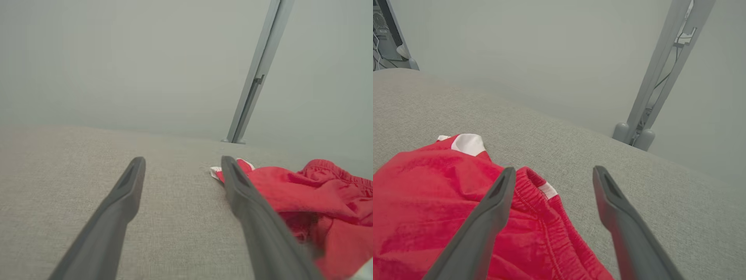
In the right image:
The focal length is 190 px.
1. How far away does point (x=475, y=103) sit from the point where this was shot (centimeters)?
About 38.1 centimeters.
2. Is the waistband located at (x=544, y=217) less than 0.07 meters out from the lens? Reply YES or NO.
NO.
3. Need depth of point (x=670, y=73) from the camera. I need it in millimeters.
About 473 millimeters.
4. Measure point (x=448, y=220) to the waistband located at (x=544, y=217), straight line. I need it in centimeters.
About 7.9 centimeters.
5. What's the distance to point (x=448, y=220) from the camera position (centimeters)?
About 13.9 centimeters.
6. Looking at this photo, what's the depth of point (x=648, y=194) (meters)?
About 0.263 meters.
